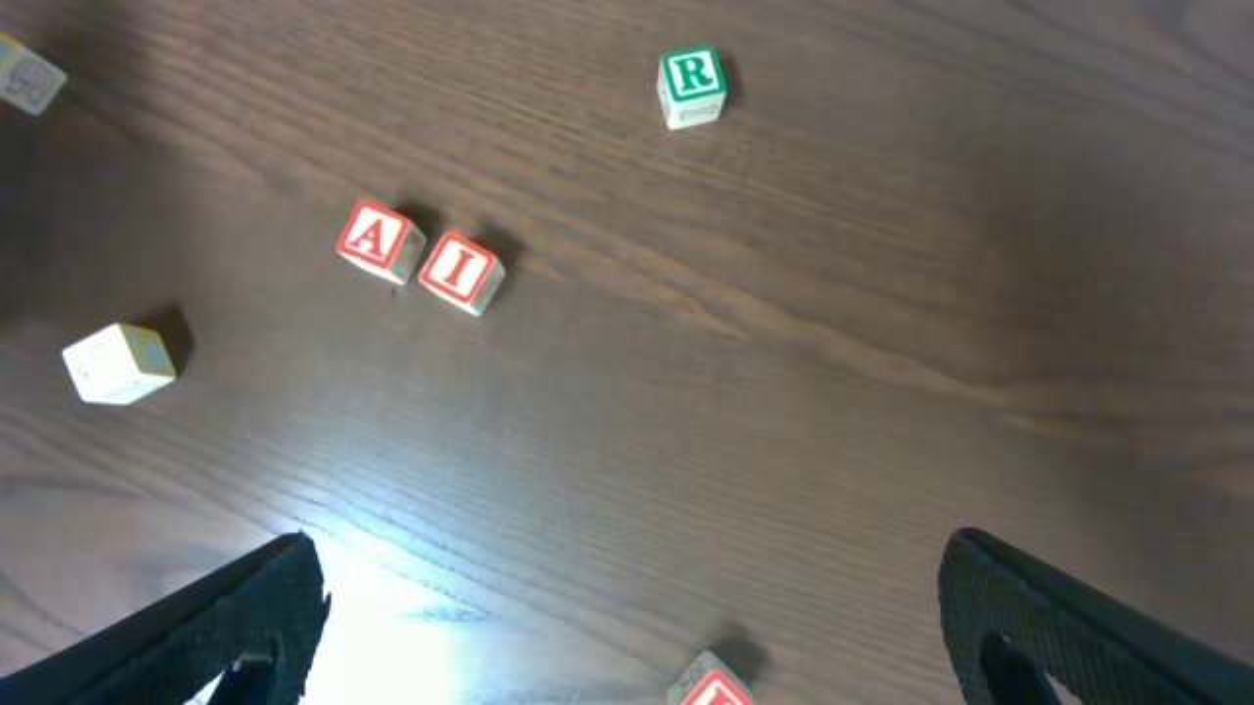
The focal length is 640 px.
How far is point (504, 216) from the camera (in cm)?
35.8
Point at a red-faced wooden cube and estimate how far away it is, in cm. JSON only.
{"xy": [463, 271], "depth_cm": 32.2}
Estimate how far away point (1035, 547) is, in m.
0.33
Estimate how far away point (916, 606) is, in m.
0.33
